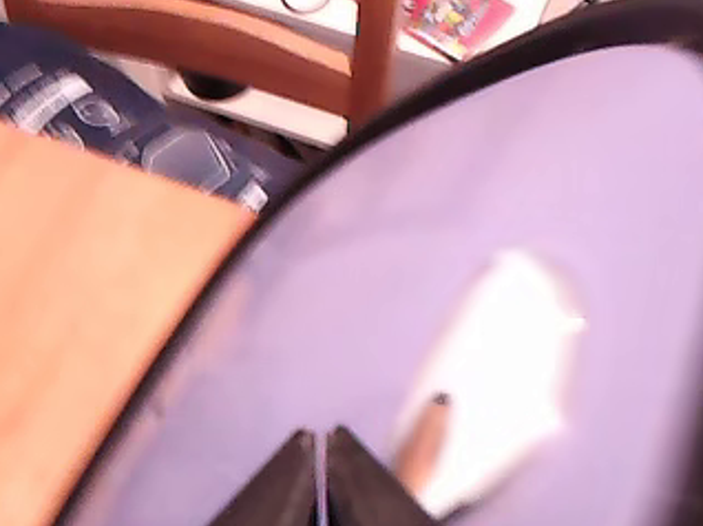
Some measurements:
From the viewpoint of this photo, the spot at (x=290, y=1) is 1207 mm away.
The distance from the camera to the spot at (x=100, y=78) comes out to 771 mm.
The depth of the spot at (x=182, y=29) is 830 mm.
